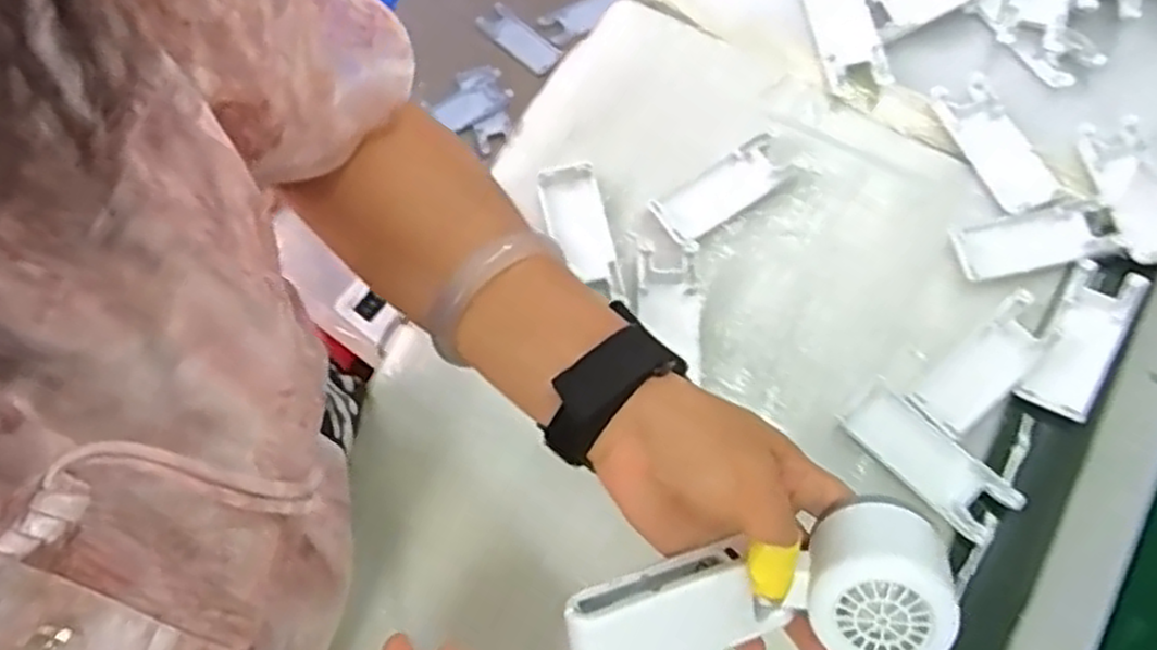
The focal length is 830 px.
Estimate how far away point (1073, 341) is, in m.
0.51
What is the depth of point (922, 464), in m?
0.49
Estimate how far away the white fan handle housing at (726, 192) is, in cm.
55.5
